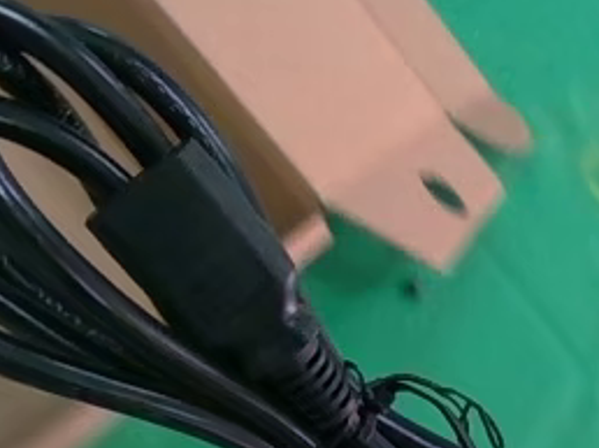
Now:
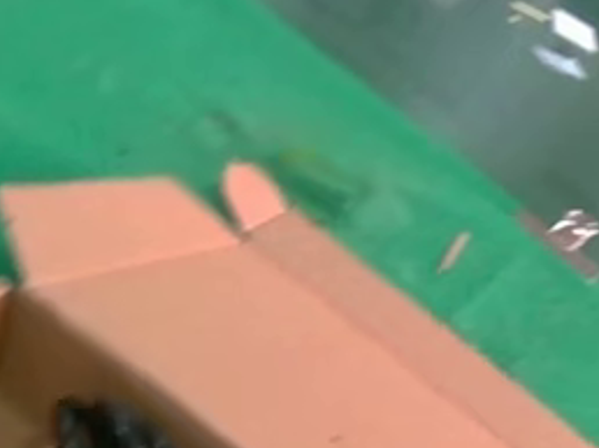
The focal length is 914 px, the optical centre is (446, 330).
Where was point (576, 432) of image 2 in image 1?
[461, 49]
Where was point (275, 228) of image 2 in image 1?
out of view
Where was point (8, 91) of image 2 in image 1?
out of view
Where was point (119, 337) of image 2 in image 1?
out of view
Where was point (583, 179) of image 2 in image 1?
out of view
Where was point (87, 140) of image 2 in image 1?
out of view
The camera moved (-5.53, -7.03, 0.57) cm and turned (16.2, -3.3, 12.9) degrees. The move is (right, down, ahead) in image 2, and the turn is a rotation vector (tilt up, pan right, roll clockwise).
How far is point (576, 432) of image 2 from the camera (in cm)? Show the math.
Same point in image 1: (461, 49)
Lens distortion: small
Without the rotation = (461, 49) rotated by (-16.2, 3.3, -12.9) degrees = (480, 311)
Shift in y = 311 - 432 = -121 px
Pixels from centre = 311 - 330 = -19 px
Depth = (focal length * move down - pixels from centre * move ahead) / shift = (914 * (-7.03) - (-19) * 0.57) / (-121) = (-6425.42 - (-10.83)) / (-121) = -6414.59 / (-121) = 53.0 cm
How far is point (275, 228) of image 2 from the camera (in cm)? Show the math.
Same point in image 1: out of view, so can't triangulate
Estimated depth ~ 51.5 cm
